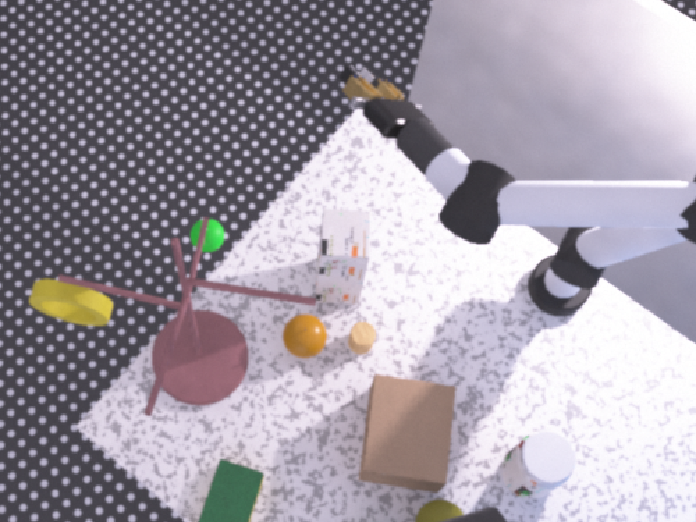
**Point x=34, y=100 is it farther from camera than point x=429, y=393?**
Yep.

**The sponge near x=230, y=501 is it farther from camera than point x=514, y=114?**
Nope.

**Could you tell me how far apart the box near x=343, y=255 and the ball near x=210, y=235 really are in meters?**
0.19 meters.

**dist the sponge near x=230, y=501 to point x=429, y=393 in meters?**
0.31 meters.

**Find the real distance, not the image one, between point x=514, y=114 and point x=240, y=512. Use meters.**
0.84 meters.

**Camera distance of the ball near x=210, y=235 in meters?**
1.39 meters.

